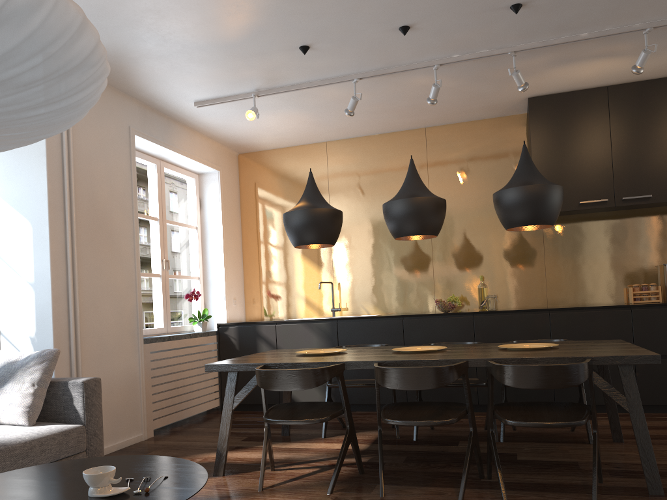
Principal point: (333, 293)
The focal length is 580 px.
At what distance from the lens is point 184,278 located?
579 cm

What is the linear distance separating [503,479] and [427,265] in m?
3.04

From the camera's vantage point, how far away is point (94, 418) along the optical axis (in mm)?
3304

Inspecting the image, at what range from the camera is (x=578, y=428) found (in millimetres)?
4262

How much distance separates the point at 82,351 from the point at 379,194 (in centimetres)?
335

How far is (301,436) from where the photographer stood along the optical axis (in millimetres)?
4474

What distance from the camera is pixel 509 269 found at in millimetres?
5655

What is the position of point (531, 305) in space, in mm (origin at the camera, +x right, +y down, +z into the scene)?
(1925, 114, 5591)

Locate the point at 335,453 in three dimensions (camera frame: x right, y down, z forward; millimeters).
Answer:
(11, 1086, 3903)

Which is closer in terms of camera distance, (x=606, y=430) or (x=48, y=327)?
(x=48, y=327)

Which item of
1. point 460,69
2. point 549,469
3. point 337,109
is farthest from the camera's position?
point 337,109

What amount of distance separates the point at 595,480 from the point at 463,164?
375cm

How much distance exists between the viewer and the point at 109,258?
14.3 feet

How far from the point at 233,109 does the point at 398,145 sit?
1.80 m

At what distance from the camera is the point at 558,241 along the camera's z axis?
5.52m

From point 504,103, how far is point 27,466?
15.6 ft

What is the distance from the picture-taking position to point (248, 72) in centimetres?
434

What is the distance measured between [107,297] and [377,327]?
235 cm

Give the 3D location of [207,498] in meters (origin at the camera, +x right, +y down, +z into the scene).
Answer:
(-0.68, 1.10, 3.09)

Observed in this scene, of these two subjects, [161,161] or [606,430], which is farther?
[161,161]

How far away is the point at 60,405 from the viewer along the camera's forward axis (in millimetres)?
3284

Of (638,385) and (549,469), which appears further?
(638,385)

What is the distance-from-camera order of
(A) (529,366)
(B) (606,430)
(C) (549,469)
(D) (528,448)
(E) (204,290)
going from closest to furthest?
1. (A) (529,366)
2. (C) (549,469)
3. (D) (528,448)
4. (B) (606,430)
5. (E) (204,290)
